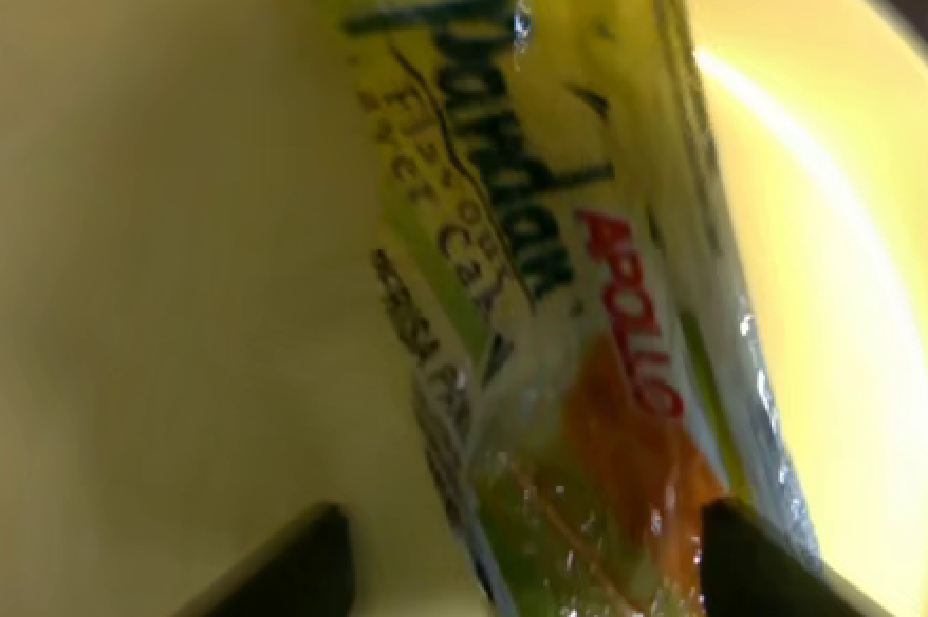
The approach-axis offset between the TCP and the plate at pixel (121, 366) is 0.6cm.
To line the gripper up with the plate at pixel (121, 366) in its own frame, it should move 5.2cm left and 2.4cm up.
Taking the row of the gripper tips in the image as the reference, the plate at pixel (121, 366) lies above it.
